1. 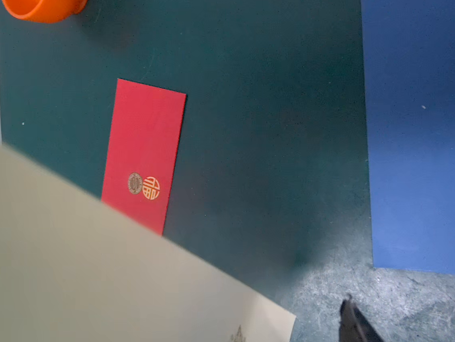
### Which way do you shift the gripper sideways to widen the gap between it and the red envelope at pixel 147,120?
Right

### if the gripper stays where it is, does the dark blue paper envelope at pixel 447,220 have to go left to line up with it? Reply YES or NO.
YES

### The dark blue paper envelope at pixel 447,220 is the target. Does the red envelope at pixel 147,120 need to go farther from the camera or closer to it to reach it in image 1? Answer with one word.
Closer

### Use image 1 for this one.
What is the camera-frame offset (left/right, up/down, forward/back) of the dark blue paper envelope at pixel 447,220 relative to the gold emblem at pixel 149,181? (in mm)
Right: 275 mm, down: 22 mm, back: 120 mm

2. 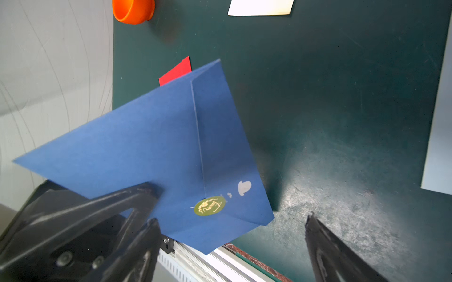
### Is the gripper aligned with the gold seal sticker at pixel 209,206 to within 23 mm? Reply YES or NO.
NO

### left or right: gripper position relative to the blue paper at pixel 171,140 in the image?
Right

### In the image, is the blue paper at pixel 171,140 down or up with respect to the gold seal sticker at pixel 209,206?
Up

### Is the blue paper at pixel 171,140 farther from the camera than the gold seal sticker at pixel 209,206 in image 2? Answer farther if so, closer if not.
Closer

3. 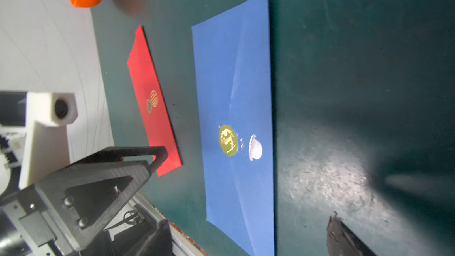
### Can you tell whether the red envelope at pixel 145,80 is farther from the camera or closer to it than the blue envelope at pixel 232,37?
Farther

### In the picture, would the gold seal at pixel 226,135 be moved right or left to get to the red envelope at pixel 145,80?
Left

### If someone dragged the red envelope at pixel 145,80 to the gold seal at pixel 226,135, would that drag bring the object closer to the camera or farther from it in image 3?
Closer

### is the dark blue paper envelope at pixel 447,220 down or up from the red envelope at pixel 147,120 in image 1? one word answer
Down

